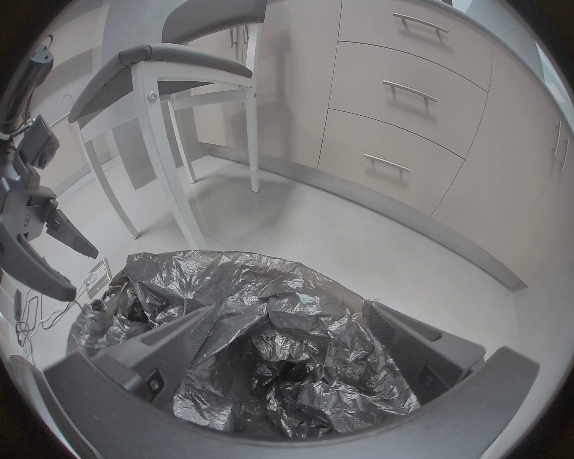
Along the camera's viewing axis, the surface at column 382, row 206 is 56.1 centimeters out.
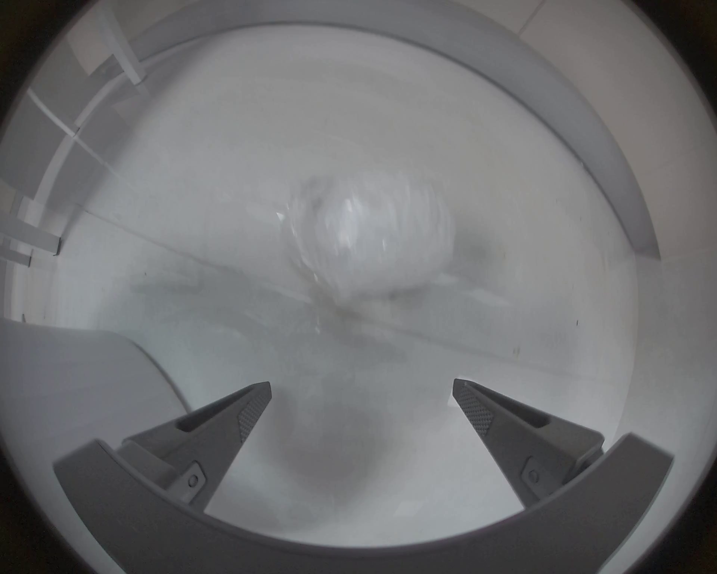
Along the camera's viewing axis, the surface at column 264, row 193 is 12.4 centimeters out.
